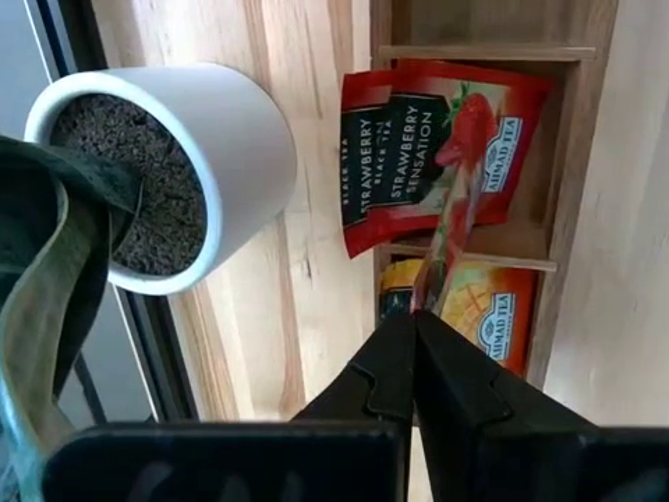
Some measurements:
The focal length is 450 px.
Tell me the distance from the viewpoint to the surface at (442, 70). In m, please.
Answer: 0.151 m
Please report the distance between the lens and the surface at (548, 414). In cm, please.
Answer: 5.7 cm
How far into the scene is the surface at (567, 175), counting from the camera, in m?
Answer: 0.154 m
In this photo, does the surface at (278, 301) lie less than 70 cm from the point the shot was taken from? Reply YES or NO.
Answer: YES
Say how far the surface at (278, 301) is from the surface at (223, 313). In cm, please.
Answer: 4.3 cm
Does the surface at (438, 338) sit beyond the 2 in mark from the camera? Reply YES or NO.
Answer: YES
